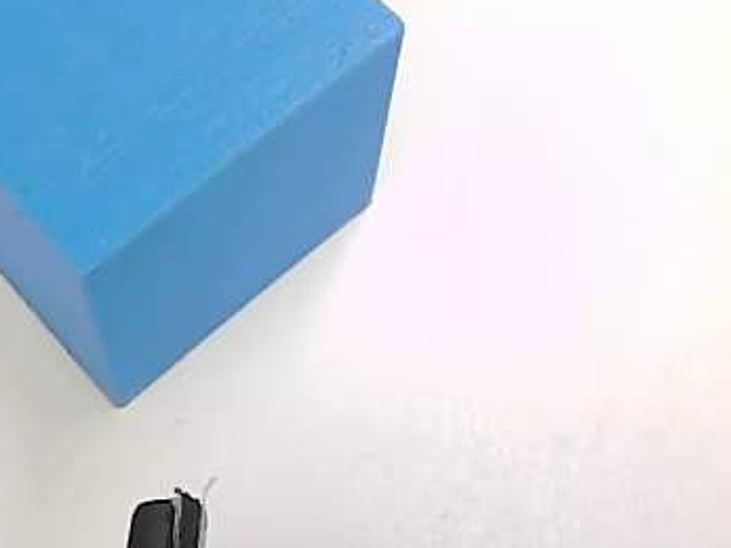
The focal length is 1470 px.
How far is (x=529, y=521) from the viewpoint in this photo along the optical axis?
204 mm

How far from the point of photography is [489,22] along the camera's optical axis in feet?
0.773

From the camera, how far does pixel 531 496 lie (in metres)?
0.206

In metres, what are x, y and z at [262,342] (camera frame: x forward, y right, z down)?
(0.211, -0.015, 0.010)

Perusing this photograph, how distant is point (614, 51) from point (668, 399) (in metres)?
0.060

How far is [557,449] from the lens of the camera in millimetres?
209

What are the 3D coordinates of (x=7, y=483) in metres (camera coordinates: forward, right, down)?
(0.200, -0.051, 0.030)

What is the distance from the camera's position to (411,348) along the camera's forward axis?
21.3 centimetres

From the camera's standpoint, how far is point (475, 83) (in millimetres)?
231

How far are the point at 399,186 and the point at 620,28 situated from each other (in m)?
0.049

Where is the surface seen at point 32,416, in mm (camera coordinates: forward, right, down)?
(205, -48, 20)

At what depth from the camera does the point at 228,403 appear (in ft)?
0.680

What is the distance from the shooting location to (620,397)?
21.3 centimetres

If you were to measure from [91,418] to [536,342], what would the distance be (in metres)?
0.066

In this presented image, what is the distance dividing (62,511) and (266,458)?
3.0cm

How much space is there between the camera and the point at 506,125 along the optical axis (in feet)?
0.750

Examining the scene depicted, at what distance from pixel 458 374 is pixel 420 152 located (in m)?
0.036
